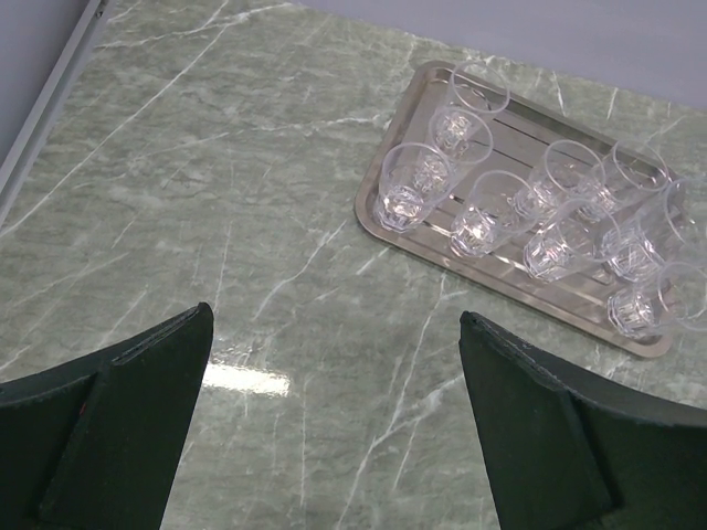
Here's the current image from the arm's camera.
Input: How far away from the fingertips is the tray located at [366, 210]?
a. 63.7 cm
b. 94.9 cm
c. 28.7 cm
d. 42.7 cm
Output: c
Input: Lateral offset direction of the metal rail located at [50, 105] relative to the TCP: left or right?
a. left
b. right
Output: a
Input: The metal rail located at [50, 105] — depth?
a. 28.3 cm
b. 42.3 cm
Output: b
